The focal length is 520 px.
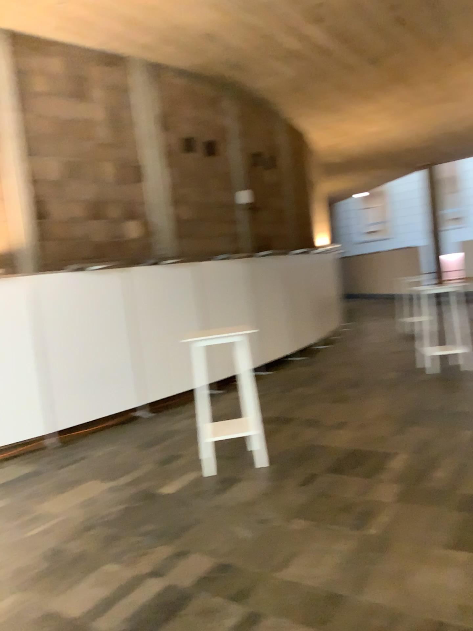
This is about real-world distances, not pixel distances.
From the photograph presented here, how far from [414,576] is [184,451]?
273cm

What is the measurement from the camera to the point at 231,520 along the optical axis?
3461 millimetres

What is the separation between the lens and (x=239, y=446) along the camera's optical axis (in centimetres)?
491

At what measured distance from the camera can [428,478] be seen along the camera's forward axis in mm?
3756

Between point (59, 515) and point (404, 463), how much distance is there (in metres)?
2.65

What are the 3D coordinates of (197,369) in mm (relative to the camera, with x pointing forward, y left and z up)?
(4234, 312, -497)

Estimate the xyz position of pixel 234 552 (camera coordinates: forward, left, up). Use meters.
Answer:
(3.06, 0.01, -1.43)

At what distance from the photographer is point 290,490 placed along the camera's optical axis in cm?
381

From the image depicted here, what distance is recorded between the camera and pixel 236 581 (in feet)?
9.07

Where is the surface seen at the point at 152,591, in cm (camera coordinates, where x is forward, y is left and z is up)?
(278, 44, -151)

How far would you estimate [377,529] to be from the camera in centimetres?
312

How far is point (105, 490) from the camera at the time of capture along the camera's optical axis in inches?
167

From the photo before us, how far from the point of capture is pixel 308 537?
3.13 metres

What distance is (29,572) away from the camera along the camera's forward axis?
10.3 ft
